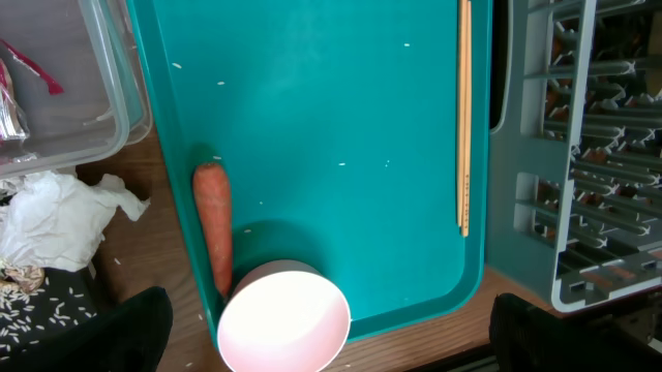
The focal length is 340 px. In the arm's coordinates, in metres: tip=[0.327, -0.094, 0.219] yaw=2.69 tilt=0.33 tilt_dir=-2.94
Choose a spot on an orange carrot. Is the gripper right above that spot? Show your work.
Orange carrot: pixel (210, 177)
Spot straight below the gripper: (266, 162)
Offset right in the picture ~ -0.046 m
Offset up in the picture ~ -0.006 m
Picture right, in the arm's axes = (cos(yaw), sin(yaw)) = (cos(2.69), sin(2.69)) = (-0.900, 0.436)
Picture up, in the arm's axes = (-sin(yaw), cos(yaw)) = (-0.436, -0.900)
Move = offset right * picture right + offset up * picture up = -0.046 * (-0.900, 0.436) + (-0.006) * (-0.436, -0.900) = (0.044, -0.015) m
New position = tip + move = (0.327, -0.094) + (0.044, -0.015) = (0.371, -0.109) m
Length of the move = sqrt(0.044**2 + (-0.015)**2) = 0.046 m
Lined up (within 0.02 m)? 0.046 >= 0.02, so no
